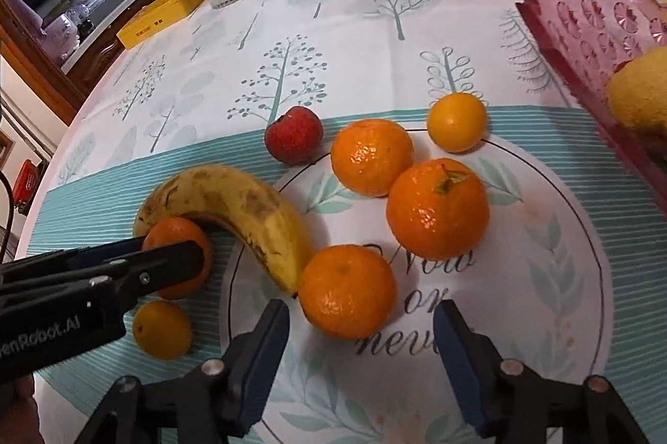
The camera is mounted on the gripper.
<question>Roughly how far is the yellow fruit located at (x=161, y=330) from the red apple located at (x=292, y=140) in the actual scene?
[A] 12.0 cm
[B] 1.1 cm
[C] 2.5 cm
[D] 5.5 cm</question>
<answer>A</answer>
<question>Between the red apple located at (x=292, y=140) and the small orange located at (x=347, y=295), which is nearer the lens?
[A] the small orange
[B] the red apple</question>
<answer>A</answer>
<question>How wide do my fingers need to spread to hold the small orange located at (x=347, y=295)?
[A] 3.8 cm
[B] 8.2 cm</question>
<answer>A</answer>
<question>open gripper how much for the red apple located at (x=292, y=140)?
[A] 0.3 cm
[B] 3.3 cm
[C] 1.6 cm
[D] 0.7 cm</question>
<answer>B</answer>
